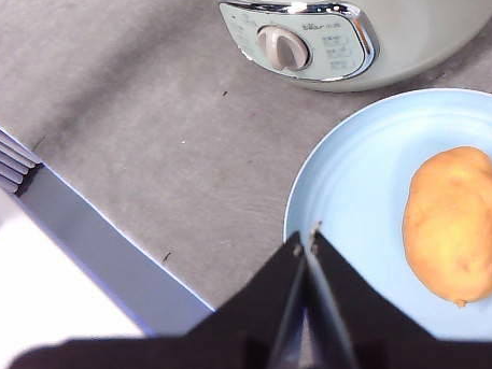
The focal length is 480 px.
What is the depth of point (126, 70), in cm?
51.9
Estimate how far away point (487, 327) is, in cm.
29.2
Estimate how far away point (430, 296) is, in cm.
31.0
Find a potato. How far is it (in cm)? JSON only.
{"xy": [457, 206], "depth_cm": 27.5}
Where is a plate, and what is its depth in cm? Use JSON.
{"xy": [352, 183], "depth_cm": 36.3}
